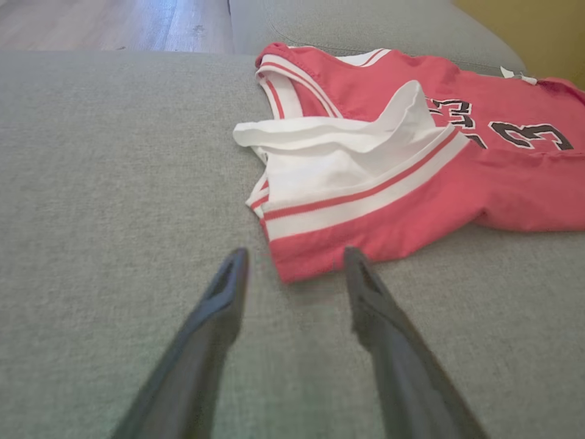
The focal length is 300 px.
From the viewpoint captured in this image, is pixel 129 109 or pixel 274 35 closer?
pixel 129 109

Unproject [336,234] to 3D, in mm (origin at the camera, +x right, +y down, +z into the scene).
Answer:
(20, 7, 138)

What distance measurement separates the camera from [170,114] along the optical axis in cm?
20.8

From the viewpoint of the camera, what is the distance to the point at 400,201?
0.16m

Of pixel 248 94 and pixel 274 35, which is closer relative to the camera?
pixel 248 94

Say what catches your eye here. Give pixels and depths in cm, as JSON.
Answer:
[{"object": "garment", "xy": [454, 177], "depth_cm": 16.8}]

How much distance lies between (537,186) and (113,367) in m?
0.26

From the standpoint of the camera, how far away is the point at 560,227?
0.18 m

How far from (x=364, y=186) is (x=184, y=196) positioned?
9.5 centimetres

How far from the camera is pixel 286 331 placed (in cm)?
12.5

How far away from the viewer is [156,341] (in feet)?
0.38

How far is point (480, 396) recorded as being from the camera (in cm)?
12.0

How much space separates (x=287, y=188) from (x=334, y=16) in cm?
49.3

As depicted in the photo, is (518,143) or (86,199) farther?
(518,143)

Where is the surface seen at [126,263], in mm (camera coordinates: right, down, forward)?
(-75, 20, 133)

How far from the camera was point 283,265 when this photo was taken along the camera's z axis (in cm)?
12.9

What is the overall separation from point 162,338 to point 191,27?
1.53 meters

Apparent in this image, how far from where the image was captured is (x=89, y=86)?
0.739 ft
